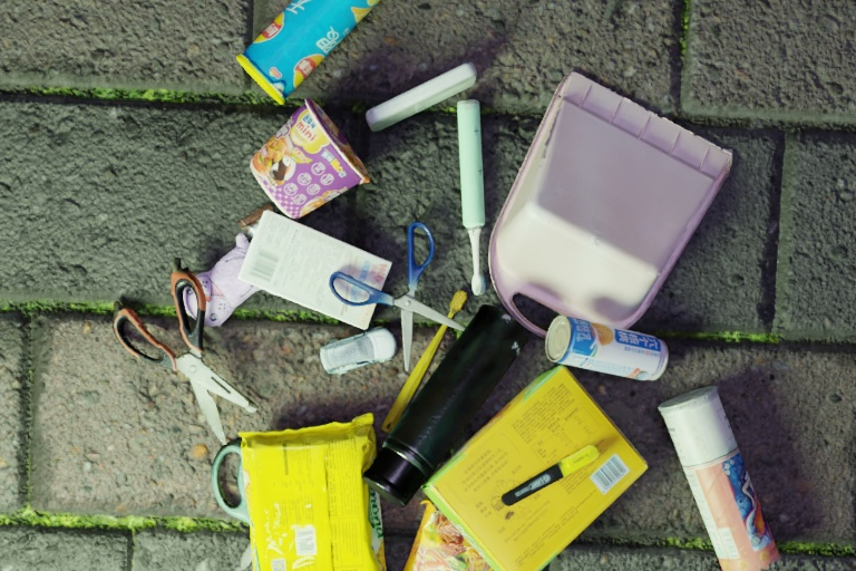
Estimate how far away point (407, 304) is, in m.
1.17
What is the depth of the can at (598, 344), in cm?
116.3
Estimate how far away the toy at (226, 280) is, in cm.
118.4
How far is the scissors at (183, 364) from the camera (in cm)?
116.8
